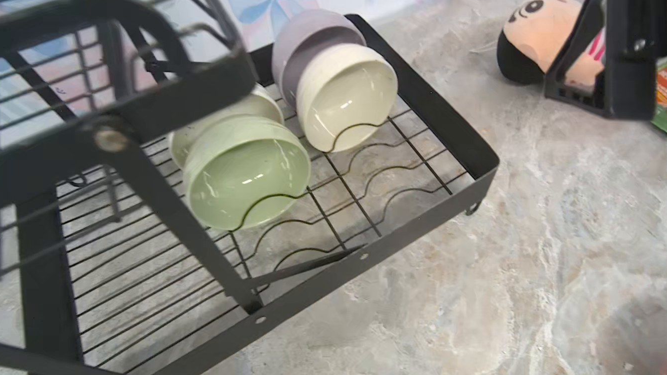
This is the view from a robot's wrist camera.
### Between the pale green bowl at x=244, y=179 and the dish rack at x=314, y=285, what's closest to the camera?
The dish rack is nearer.

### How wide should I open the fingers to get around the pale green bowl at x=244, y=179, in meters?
That'd be about 0.111 m.

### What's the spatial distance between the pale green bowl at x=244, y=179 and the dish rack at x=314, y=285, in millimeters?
roughly 141 mm

